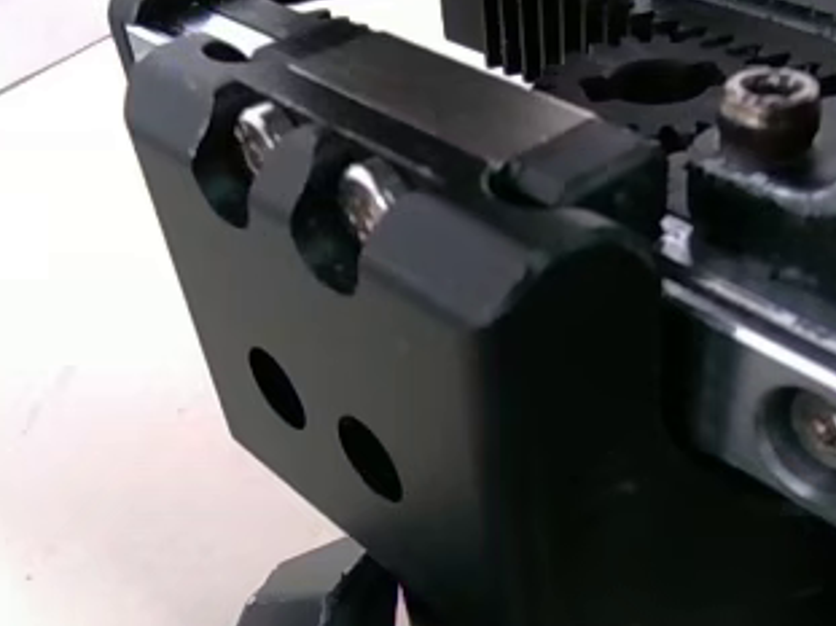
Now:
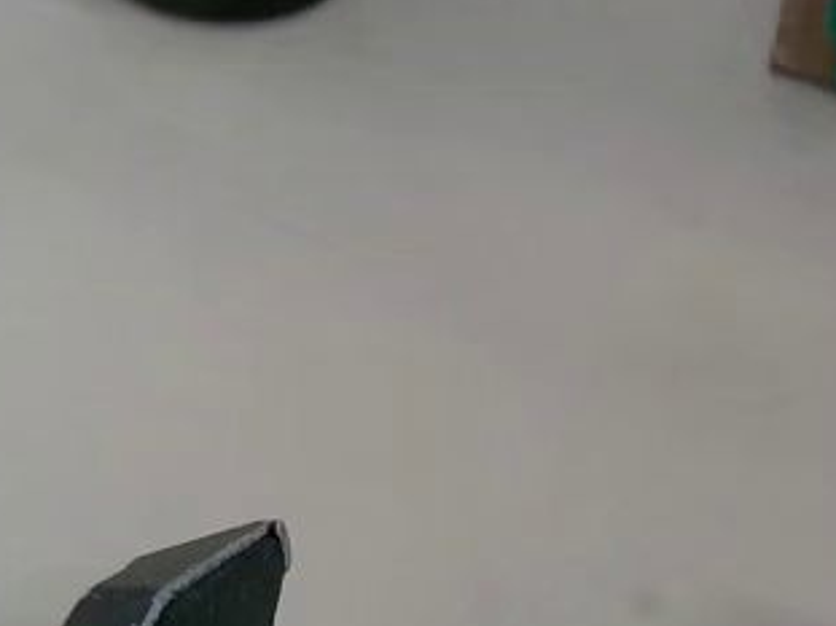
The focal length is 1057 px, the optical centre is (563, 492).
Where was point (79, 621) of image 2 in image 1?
on the gripper
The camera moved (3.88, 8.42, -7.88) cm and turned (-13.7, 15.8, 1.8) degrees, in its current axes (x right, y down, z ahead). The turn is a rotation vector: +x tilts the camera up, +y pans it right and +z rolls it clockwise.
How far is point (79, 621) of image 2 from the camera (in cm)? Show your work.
In image 1: it moves with the camera, so can't triangulate
Depth by eye: about 7.2 cm
